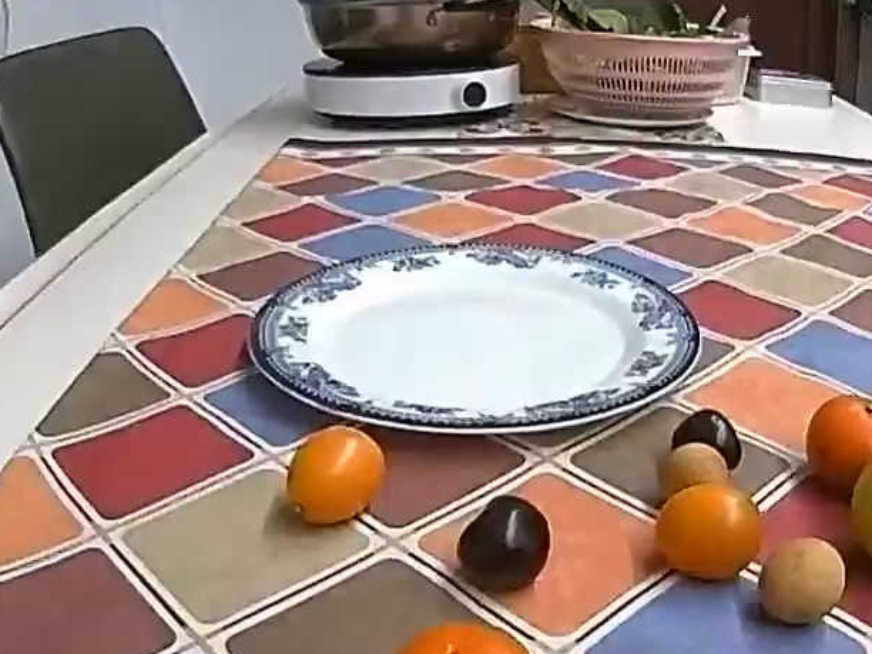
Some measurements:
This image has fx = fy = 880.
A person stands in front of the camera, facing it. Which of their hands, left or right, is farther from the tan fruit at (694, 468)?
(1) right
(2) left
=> 1
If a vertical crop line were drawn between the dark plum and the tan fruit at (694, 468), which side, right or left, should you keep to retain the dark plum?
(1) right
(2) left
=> 2
